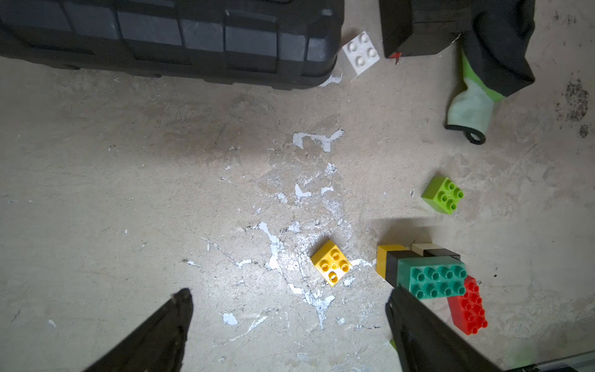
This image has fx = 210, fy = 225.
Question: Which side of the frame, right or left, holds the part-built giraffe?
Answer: Right.

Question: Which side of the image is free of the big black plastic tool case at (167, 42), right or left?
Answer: Right.

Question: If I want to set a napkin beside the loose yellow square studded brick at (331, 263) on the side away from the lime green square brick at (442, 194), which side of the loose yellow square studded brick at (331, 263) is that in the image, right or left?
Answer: Left.

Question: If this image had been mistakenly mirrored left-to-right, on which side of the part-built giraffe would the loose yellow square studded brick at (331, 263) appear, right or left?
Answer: Right.

